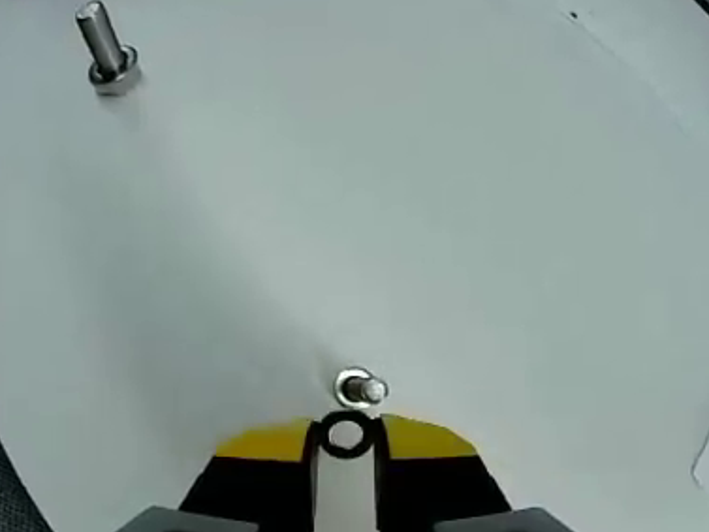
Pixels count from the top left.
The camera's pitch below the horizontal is 72°.
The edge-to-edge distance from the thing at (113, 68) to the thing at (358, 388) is 22.1 cm.
